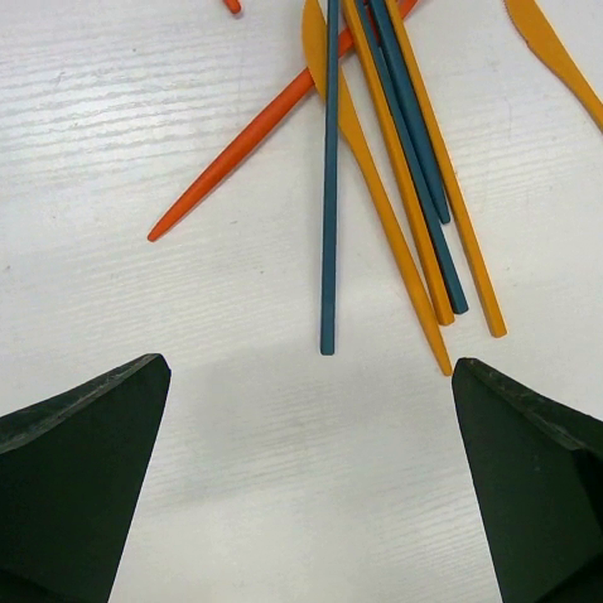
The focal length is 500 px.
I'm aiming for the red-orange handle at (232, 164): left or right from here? left
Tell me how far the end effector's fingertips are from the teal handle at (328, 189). 10.4 cm
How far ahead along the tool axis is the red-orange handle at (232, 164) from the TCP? 11.0 cm
